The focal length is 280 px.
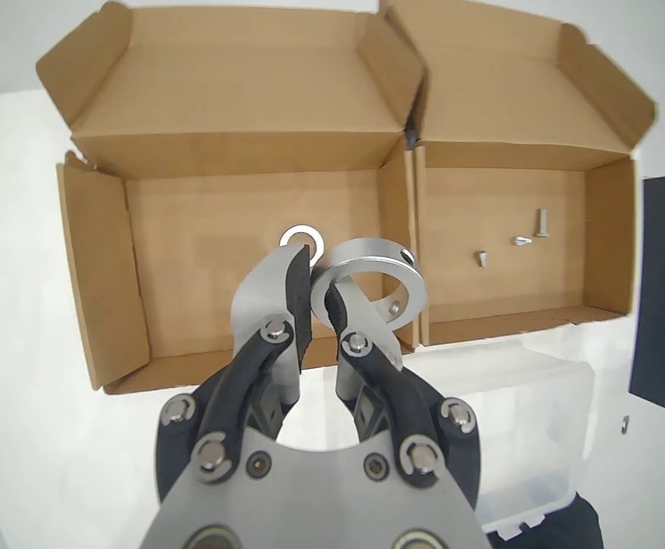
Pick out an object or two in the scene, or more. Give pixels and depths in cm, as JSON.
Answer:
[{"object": "collar", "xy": [369, 250], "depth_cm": 12.3}]

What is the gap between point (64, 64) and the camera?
212 mm

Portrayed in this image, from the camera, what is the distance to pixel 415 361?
378 mm

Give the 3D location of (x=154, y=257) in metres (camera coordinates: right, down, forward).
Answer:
(-0.198, -0.019, 0.294)

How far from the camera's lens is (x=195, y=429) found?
68 mm

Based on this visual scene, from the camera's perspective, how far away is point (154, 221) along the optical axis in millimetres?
290

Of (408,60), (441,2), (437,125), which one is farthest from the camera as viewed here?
(441,2)

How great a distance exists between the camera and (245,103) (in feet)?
0.871

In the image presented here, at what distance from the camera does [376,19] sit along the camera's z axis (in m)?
0.337

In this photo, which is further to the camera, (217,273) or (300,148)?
(217,273)

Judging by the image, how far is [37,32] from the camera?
302 mm

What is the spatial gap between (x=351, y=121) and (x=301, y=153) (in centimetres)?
5.9

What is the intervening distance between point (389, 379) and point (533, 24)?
609 millimetres

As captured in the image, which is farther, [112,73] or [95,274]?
[112,73]

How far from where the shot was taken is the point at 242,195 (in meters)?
0.309

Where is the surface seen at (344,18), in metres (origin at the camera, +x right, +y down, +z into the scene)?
(0.018, -0.369, 0.381)

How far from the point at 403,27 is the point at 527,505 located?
1.927 ft

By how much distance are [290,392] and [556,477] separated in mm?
482
